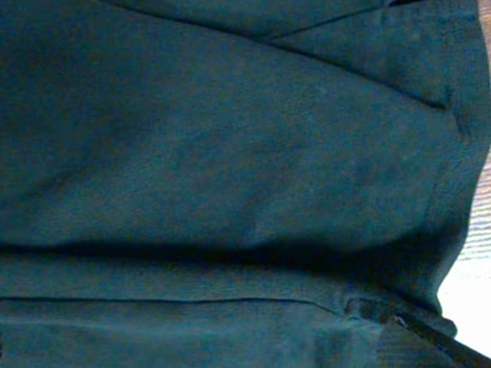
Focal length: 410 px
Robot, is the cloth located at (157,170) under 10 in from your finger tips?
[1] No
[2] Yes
2
